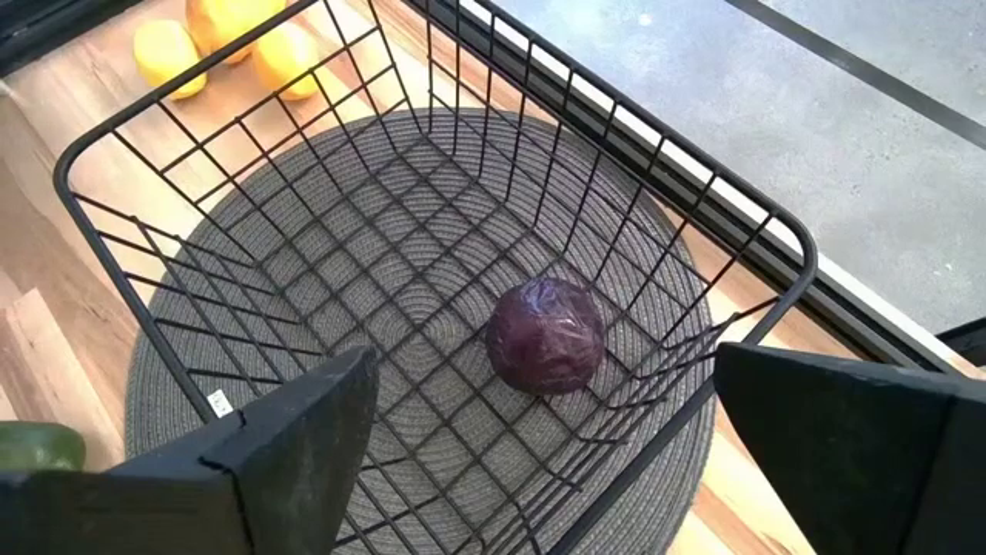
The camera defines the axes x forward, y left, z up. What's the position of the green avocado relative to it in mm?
[274, 255, -92]
